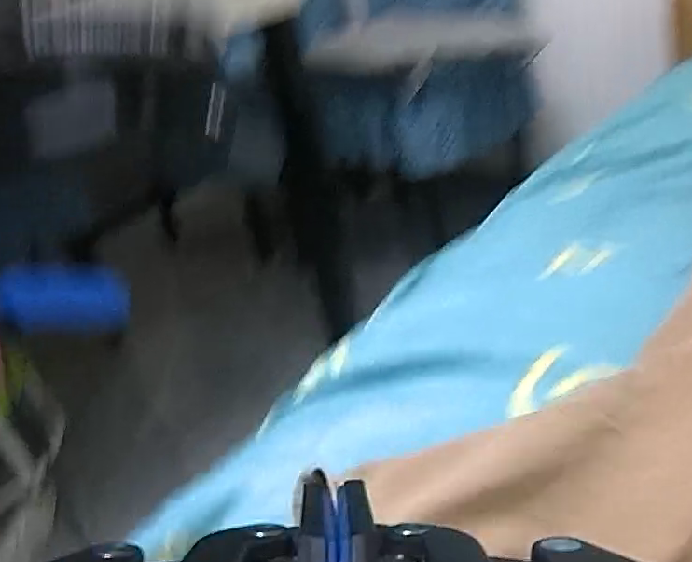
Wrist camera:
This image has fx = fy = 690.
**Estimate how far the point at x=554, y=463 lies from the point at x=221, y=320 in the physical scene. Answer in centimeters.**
Approx. 104.9 centimeters.

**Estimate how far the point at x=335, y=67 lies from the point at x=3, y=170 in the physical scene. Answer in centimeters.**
Approx. 98.3 centimeters.

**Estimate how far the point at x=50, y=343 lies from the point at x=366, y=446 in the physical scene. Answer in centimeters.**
Approx. 114.2 centimeters.

